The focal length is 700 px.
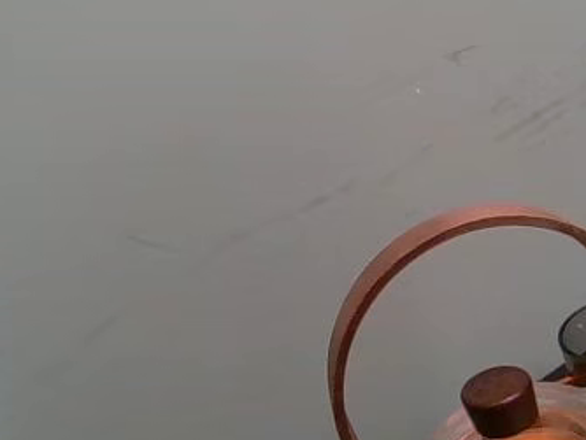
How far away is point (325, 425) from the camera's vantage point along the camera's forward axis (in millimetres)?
447

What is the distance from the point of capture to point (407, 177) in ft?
1.39

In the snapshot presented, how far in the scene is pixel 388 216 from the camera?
426 millimetres

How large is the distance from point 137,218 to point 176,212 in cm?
2.1

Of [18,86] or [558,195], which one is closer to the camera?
[18,86]

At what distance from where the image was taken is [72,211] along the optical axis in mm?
389

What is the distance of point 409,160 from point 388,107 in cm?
3.5

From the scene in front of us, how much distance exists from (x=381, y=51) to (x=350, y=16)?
0.03m

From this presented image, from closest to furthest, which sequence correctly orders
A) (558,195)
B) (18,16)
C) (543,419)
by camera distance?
(543,419) → (18,16) → (558,195)

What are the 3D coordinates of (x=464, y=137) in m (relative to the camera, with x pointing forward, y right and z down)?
(0.427, 0.107, -0.052)

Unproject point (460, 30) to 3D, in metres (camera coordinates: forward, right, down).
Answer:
(0.411, 0.101, -0.115)

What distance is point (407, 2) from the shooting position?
40.1 centimetres

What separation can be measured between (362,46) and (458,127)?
79 millimetres

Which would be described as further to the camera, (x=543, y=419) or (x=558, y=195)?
(x=558, y=195)

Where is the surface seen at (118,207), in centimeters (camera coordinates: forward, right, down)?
(39.3, -9.5, -0.7)

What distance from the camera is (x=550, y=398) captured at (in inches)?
9.68

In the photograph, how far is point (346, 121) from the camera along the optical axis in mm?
408

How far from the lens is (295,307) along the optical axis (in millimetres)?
426

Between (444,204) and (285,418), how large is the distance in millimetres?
168

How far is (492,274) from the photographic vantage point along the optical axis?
44.7 centimetres

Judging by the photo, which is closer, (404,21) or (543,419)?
(543,419)

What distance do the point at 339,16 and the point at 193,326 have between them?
199 millimetres

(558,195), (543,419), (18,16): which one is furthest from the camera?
(558,195)
